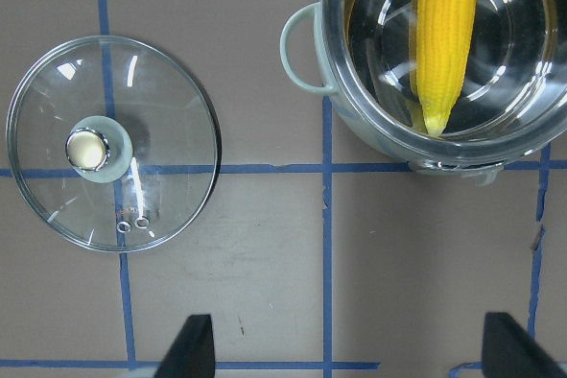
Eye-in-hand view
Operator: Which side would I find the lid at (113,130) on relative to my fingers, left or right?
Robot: left
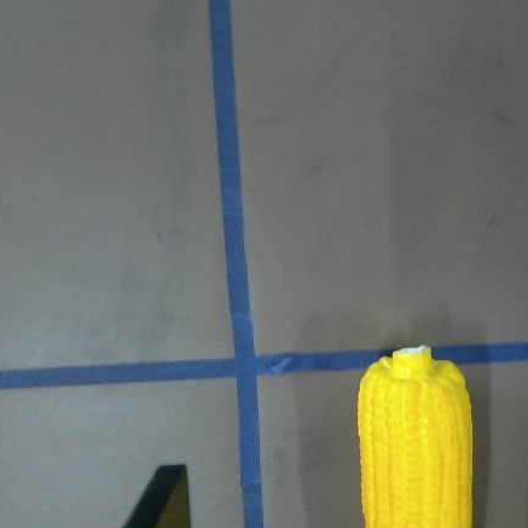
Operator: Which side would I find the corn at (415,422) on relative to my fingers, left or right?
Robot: right
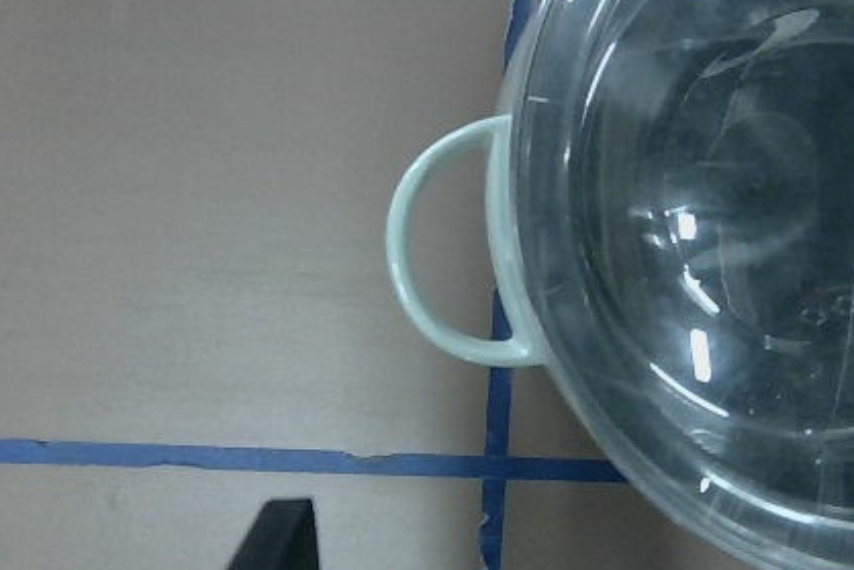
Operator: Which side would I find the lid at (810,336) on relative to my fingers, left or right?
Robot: right
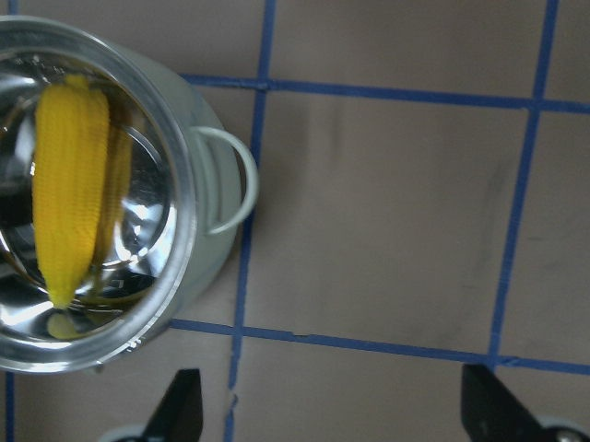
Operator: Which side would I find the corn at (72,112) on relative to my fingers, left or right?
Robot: left
